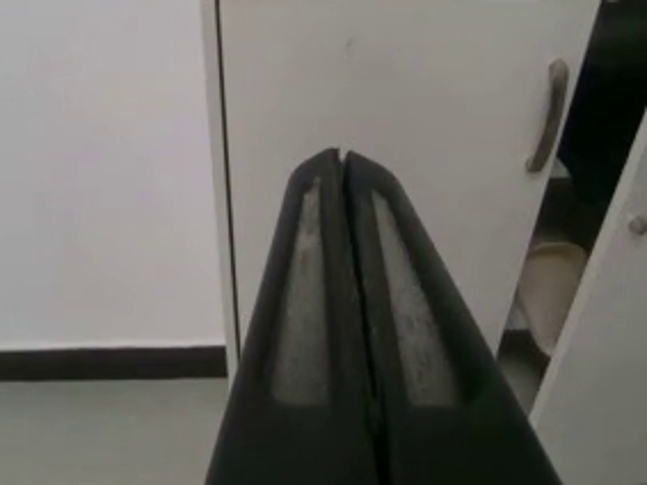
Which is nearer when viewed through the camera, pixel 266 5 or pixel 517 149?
pixel 266 5

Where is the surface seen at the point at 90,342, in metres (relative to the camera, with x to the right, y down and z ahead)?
(-0.331, 0.139, 1.047)

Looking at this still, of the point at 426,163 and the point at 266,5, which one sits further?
the point at 426,163

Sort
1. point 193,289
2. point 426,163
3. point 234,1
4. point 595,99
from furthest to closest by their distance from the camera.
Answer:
point 193,289 > point 595,99 > point 426,163 > point 234,1

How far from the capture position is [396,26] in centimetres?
45.0

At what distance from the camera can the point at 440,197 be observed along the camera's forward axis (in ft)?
1.813

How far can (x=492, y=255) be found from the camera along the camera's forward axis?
603 mm

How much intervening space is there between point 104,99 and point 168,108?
0.068m

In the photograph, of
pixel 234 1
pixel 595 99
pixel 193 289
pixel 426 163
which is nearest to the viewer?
pixel 234 1

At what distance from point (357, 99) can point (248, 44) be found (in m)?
0.082

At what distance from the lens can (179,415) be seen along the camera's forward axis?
105.8 cm

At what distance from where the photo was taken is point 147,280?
3.190 ft

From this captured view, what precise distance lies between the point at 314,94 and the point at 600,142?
29.1 cm

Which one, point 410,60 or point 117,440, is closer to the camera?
point 410,60

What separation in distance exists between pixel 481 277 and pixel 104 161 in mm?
448

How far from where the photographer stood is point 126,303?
3.273ft

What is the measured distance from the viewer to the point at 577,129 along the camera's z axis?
65.4 centimetres

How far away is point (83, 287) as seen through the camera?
3.183ft

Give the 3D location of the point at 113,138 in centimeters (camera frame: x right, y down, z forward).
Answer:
(-23.4, -11.5, 81.3)

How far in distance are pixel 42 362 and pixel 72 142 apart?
15.45 inches

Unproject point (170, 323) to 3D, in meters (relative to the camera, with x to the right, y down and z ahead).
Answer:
(-0.214, 0.111, 1.034)

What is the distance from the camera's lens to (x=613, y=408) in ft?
2.350

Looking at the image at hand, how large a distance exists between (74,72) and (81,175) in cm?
13.5
